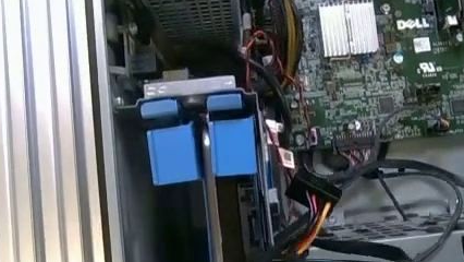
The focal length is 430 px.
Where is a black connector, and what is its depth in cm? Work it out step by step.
Position in the image: (305, 183)
Opposite edges: (292, 181), (336, 203)
Size in pixels = √((336 − 292)² + (203 − 181)²) = 49 px
Physical size ≈ 2.2 cm
Depth = focal length × physical size ÷ size in pixels = 430 × 2.2 ÷ 49 = 19.3 cm
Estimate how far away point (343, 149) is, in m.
0.335
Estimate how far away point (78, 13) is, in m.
0.371
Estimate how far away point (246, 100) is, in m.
0.208
